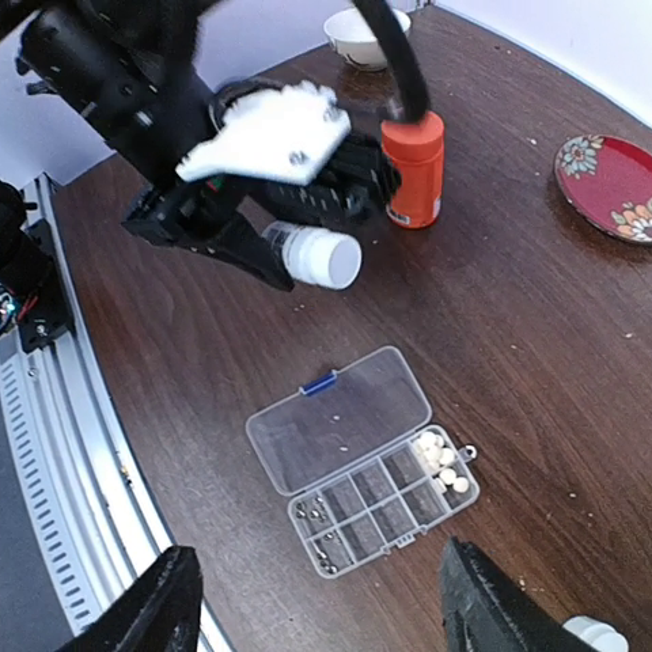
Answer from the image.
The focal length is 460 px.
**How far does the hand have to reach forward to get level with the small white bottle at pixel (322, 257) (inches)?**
approx. 7.0 inches

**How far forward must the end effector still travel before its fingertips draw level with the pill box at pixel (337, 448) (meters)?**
approx. 0.212 meters

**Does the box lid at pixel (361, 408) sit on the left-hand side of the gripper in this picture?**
no

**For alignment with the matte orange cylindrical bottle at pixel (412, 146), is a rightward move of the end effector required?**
yes

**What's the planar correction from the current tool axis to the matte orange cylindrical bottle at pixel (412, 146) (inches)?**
right by 3.0 inches, then up by 3.1 inches

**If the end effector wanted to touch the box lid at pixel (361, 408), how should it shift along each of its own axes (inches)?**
right by 1.4 inches, then down by 4.6 inches, then forward by 9.3 inches

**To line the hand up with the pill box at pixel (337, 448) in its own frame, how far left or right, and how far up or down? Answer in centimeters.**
right by 1.7 centimeters, then down by 13.8 centimeters

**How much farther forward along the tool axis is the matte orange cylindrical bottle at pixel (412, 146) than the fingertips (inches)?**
approx. 11.9 inches

